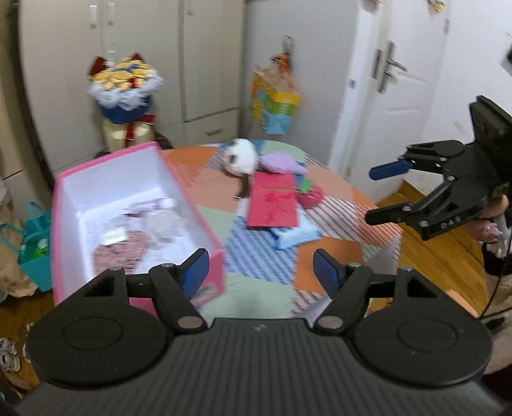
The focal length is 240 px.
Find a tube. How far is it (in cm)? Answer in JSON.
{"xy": [154, 203], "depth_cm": 38.4}
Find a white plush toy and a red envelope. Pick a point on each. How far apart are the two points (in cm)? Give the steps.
White plush toy: at (241, 156), depth ≈ 50.2 cm
Red envelope: at (273, 200), depth ≈ 45.8 cm
Difference across the image ≈ 11.3 cm
Depth difference = 50.2 − 45.8 = 4.4 cm
Straight-line distance = √(difference across the image² + depth difference²) = √(11.3² + 4.4²) = 12.1 cm
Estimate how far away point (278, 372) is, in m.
0.043
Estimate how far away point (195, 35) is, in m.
0.884
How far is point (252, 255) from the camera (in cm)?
38.2
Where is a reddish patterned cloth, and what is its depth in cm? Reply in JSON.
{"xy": [123, 253], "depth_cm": 31.4}
